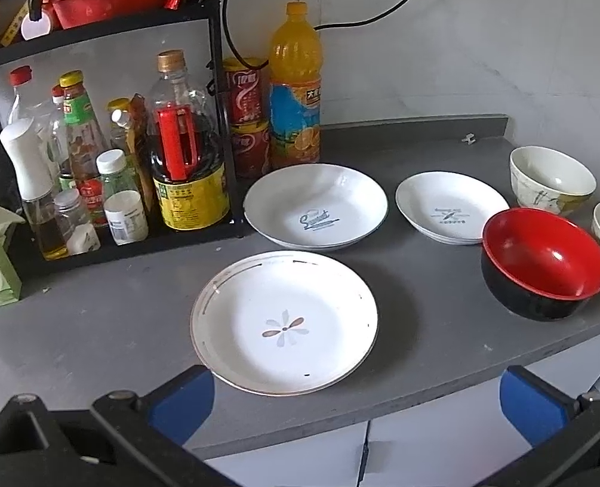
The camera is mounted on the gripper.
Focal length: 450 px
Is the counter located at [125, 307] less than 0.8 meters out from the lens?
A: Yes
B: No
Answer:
A
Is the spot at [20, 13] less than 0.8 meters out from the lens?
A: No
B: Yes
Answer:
B
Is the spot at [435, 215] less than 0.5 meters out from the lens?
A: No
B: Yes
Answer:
A
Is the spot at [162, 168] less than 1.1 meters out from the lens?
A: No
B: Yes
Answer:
B
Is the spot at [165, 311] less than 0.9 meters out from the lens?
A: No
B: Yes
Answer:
B
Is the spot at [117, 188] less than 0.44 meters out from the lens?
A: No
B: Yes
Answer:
A
